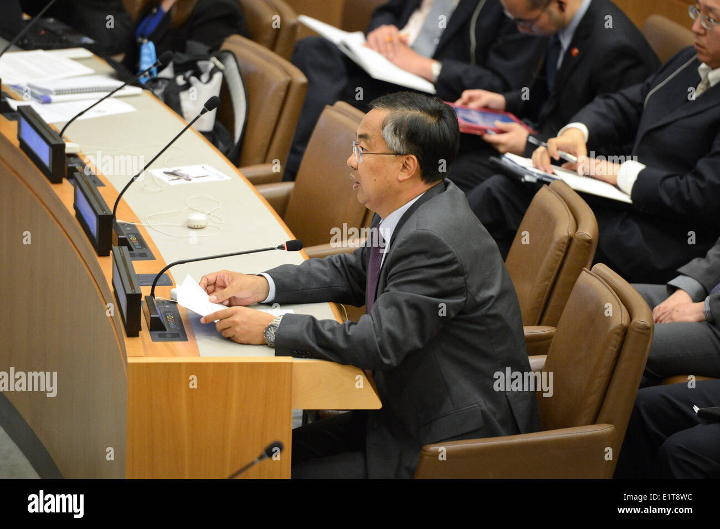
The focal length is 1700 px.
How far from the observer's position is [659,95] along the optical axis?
6.44 metres

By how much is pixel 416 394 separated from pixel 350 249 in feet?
4.92

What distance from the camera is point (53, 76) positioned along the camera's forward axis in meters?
6.90

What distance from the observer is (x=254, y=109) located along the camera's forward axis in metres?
6.81

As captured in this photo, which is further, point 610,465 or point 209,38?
point 209,38

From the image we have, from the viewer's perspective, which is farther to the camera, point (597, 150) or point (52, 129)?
point (597, 150)

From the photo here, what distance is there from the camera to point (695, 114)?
19.5 ft

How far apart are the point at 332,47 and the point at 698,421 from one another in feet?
15.7

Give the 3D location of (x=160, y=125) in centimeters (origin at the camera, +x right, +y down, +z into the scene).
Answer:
(-75, -52, 640)

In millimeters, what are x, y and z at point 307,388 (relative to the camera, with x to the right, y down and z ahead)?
(-109, 255, 3496)

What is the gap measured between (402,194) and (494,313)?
38 cm

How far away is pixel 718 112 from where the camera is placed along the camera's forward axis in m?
5.81

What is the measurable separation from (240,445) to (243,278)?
59 cm

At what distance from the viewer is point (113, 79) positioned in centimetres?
709

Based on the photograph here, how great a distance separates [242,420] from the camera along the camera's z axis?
3.47 metres

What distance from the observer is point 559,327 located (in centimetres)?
403

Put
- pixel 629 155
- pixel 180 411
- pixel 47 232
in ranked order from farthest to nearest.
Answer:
pixel 629 155 → pixel 47 232 → pixel 180 411

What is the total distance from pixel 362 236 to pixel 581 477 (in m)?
1.85

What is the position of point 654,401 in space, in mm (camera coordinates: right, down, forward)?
(780, 363, 4488)

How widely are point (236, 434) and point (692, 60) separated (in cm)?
331

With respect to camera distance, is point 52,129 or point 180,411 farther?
point 52,129

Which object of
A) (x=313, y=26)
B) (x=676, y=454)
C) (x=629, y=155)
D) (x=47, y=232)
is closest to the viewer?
(x=676, y=454)

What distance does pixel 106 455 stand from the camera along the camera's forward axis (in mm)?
3830
